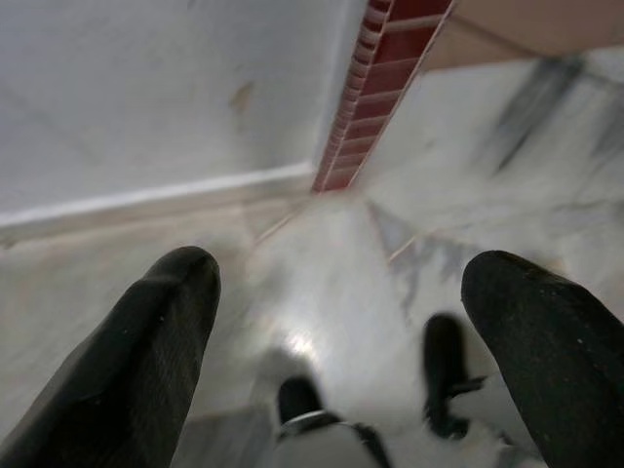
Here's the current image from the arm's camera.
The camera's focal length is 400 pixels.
the point at (538, 287) camera range: 3.1 inches
deeper of the point at (555, 196) and the point at (175, 342): the point at (555, 196)
the point at (375, 396) depth (from camera): 25.1 inches
camera-to-point at (181, 302) distance: 2.9 inches
